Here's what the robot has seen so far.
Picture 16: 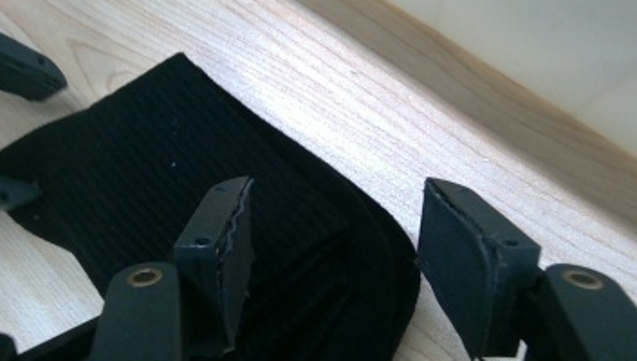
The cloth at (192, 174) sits 5.5 inches from the camera.
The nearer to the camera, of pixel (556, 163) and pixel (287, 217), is pixel (287, 217).
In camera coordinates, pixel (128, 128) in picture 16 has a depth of 5.8 inches.
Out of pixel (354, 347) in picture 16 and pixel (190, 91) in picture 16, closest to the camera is pixel (354, 347) in picture 16.
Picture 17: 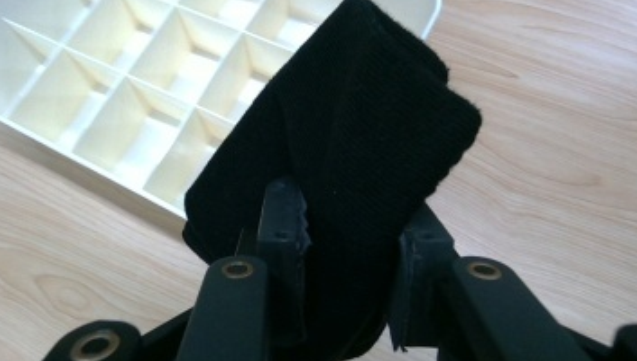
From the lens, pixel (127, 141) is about 11.3 inches away.
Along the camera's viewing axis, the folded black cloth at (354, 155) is 3.2 inches out.
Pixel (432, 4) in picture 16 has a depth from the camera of 5.6 inches.
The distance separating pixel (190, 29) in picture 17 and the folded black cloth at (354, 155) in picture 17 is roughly 10.3 inches.
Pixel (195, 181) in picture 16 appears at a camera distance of 5.4 inches.
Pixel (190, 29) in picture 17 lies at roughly 11.6 inches from the camera.
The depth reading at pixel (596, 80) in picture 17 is 11.8 inches.
